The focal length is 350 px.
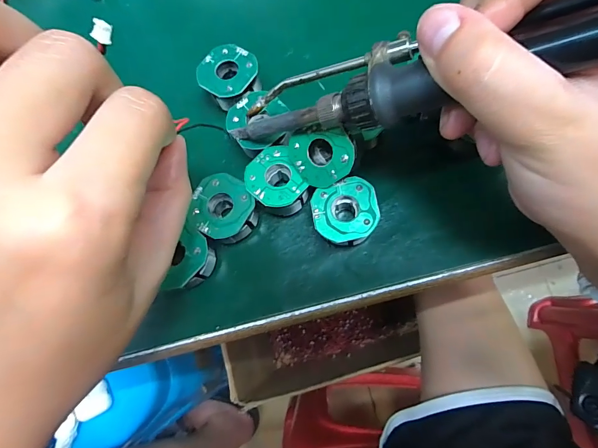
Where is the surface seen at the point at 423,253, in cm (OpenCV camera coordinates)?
(6.3, 1.5, 17.2)

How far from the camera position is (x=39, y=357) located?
0.301 feet

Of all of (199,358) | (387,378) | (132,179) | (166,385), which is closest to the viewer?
(132,179)

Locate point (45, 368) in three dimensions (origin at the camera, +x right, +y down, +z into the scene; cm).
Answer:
(-6.4, 3.7, 9.5)

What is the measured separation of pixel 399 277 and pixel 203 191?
0.341 ft

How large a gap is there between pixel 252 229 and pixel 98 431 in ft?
1.59

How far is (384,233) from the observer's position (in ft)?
0.58

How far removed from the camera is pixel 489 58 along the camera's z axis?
0.286ft

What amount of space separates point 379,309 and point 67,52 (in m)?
0.84

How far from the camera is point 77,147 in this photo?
88mm

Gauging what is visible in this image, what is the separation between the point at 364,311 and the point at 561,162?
2.553 feet

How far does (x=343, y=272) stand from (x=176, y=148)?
9.3 cm

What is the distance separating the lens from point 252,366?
713 mm

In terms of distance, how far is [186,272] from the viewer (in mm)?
167

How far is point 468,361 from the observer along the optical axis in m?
0.38

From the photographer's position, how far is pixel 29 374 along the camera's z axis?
0.09m

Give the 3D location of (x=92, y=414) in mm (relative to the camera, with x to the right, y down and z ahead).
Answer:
(-271, 253, 489)

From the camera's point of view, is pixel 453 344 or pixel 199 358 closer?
pixel 453 344

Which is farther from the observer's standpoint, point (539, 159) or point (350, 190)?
point (350, 190)

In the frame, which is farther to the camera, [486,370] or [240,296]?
[486,370]

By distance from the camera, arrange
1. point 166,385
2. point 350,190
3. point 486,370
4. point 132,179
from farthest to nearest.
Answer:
point 166,385 → point 486,370 → point 350,190 → point 132,179

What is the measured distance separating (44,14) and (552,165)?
13.73 inches

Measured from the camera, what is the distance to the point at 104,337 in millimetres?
104
